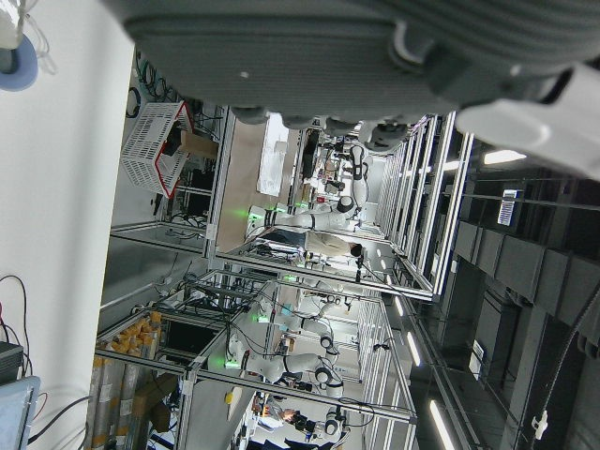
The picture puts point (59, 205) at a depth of 94.3 centimetres.
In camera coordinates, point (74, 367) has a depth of 104.4 centimetres.
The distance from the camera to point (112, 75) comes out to 99.8 centimetres.
